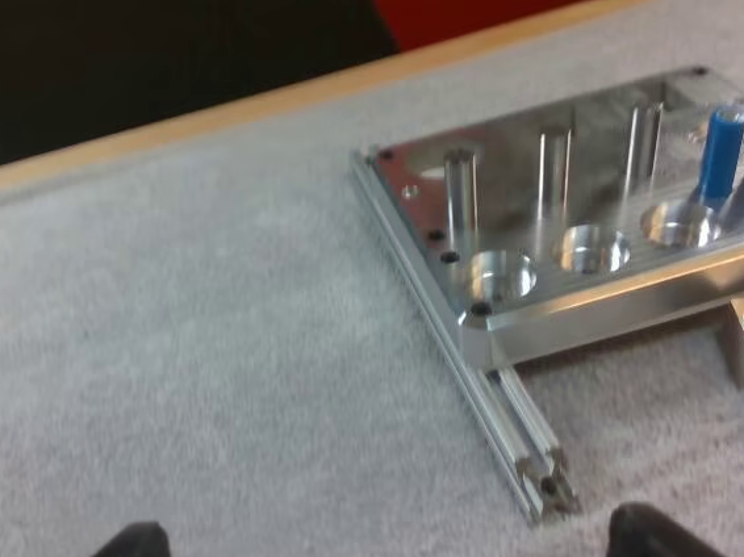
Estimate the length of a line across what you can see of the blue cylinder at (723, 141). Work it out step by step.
Physical size ≈ 4.9 cm
Edges: (712, 198), (730, 107)
Size in pixels = √((730 − 712)² + (198 − 107)²) = 93 px
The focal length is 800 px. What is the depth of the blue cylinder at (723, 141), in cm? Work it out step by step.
Depth = focal length × physical size ÷ size in pixels = 800 × 4.9 ÷ 93 = 42.2 cm
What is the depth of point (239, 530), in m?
0.393
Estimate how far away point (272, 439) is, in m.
0.432
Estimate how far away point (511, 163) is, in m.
0.492
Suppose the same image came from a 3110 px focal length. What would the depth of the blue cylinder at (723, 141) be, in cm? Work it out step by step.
Depth = focal length × physical size ÷ size in pixels = 3110 × 4.9 ÷ 93 = 163.9 cm
